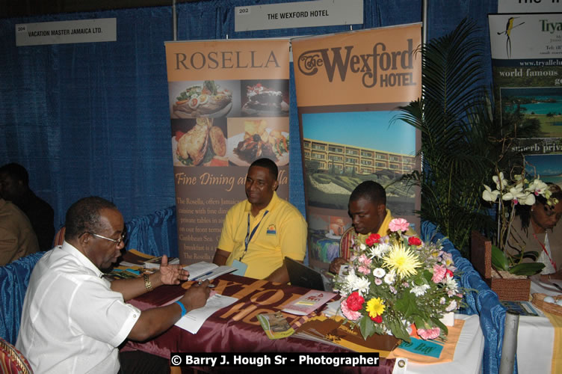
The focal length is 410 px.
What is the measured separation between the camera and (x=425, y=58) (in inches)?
147

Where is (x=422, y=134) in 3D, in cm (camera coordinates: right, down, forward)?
(129, -48, 371)

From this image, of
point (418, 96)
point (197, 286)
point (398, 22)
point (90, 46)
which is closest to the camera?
point (197, 286)

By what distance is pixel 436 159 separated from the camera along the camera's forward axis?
360cm

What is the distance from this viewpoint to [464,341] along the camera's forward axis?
180 cm

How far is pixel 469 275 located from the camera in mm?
2529

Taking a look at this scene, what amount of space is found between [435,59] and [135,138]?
13.2ft

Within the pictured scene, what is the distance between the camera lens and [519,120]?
3744mm

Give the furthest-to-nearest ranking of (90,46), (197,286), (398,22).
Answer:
1. (90,46)
2. (398,22)
3. (197,286)

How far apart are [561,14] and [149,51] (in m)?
4.88

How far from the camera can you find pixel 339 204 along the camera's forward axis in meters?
4.06

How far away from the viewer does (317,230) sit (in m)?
4.21

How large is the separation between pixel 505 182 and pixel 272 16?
3.32 m

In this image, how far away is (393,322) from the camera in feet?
5.57

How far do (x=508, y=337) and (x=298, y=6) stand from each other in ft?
13.1

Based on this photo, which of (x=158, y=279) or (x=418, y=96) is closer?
(x=158, y=279)

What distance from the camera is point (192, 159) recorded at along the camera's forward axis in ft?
14.9

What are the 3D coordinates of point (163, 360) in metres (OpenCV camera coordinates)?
(-0.66, 0.97, 2.27)

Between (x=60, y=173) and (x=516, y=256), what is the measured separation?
232 inches

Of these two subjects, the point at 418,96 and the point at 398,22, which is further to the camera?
the point at 398,22

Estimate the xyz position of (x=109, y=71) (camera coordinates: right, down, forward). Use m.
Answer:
(-2.42, -1.63, 5.72)

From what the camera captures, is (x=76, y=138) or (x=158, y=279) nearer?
(x=158, y=279)

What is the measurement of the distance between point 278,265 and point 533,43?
3.55 meters
